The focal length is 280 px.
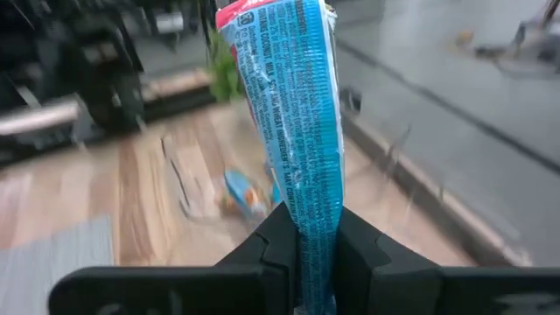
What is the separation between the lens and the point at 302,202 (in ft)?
0.265

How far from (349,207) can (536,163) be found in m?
1.803

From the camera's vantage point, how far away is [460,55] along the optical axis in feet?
8.332

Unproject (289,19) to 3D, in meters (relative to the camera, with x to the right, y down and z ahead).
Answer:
(0.002, -0.034, 0.070)

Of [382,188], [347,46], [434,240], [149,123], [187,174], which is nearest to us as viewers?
[434,240]

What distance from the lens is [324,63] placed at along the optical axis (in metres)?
0.072

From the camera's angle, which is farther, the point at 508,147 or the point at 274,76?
the point at 508,147

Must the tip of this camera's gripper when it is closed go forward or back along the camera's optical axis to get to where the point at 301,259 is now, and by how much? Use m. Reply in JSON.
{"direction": "back", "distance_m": 0.025}

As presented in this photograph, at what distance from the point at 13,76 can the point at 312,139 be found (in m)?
0.363

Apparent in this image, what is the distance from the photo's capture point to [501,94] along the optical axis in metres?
2.064

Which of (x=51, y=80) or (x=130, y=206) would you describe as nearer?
(x=51, y=80)

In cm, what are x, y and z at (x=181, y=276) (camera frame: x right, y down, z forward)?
(-1.2, 1.5, 3.5)

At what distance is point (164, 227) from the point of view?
1.217ft

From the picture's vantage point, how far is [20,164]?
49.8 centimetres

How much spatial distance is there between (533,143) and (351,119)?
1.849 metres

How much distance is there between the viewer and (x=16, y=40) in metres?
0.291

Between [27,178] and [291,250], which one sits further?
[27,178]

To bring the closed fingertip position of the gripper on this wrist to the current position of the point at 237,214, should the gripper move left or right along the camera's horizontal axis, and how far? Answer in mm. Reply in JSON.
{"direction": "left", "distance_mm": 67}

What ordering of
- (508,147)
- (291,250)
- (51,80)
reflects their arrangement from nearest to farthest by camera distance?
1. (291,250)
2. (51,80)
3. (508,147)

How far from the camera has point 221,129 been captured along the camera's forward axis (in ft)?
1.690

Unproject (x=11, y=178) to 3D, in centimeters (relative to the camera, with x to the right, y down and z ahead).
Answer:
(-44.9, 3.4, 47.0)

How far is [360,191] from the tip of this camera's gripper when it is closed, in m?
0.291

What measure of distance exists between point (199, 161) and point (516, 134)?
6.776ft

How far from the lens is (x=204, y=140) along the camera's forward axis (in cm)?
49.5

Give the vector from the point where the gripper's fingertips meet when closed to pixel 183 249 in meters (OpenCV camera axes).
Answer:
(-0.129, 0.093, 0.235)

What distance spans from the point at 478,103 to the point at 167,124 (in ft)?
7.247

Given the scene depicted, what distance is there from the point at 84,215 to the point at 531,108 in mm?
2545
